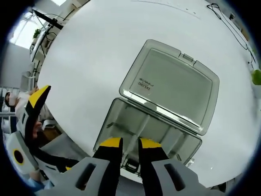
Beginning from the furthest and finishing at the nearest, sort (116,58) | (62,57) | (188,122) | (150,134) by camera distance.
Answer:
(62,57)
(116,58)
(150,134)
(188,122)

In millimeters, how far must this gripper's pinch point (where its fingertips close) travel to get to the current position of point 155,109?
58

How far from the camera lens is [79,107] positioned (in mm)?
194

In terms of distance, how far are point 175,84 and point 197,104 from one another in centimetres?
5.3

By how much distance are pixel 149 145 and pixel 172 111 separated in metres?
0.064

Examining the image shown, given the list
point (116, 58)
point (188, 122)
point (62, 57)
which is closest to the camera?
point (188, 122)

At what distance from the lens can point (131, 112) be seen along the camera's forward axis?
16.2 cm

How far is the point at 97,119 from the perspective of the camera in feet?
0.593

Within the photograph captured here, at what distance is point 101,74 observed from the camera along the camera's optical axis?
0.591 feet

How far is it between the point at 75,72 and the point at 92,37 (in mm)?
119

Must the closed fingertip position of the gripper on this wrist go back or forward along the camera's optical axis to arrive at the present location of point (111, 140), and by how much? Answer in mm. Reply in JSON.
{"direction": "back", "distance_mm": 37}

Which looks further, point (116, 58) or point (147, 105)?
point (116, 58)

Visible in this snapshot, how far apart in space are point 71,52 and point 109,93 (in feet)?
0.732

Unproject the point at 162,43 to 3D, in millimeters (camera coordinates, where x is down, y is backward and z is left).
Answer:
(-100, -122, -55)

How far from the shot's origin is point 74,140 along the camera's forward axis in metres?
0.201

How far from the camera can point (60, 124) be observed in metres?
0.219

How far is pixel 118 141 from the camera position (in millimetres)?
87

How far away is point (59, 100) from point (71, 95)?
7.9 cm

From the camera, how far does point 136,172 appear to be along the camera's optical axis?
11.5 centimetres

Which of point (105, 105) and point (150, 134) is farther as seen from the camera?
point (105, 105)

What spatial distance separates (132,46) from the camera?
0.545ft

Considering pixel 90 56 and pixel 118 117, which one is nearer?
pixel 118 117

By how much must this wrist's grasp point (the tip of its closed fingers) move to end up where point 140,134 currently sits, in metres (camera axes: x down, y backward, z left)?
(0.005, -0.032, -0.015)

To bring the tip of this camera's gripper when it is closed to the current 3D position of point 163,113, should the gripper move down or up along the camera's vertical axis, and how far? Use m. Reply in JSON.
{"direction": "up", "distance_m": 0.042}

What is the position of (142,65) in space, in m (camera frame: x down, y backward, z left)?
(-0.056, -0.133, -0.020)

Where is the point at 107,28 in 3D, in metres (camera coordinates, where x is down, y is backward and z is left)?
(-0.211, -0.184, 0.071)

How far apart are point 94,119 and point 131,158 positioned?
0.123 metres
